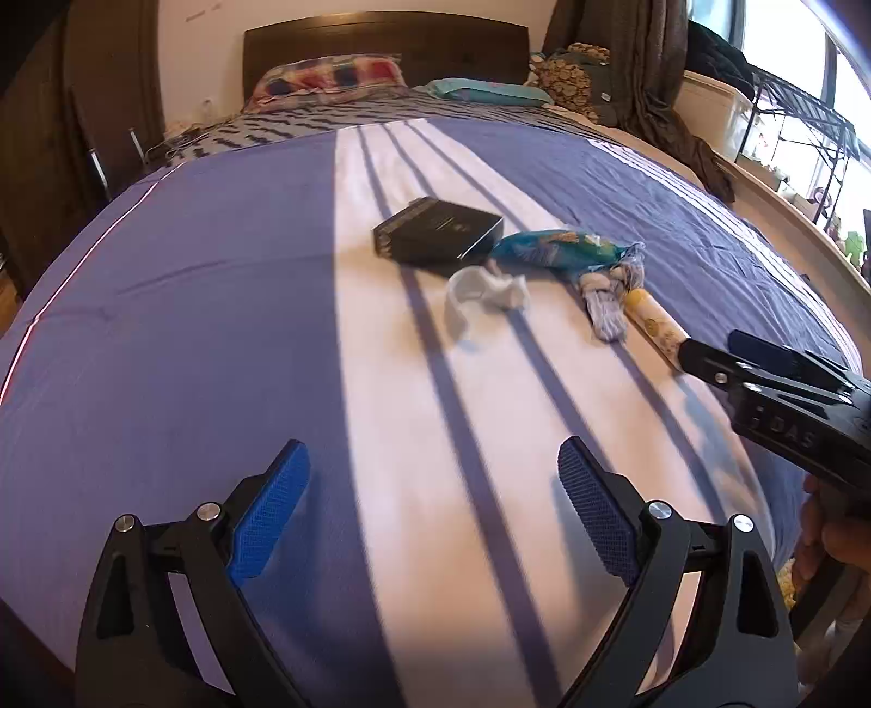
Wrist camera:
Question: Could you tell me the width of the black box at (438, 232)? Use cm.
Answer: 7.9 centimetres.

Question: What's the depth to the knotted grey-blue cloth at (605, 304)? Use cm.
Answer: 18.8 centimetres.

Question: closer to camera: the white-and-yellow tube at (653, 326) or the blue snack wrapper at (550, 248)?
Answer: The white-and-yellow tube.

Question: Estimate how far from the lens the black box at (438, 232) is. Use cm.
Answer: 21.6 centimetres.

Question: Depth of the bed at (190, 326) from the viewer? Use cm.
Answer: 17.7 centimetres.

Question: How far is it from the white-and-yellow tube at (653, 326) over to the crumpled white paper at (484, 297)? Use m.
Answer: 0.107 metres.

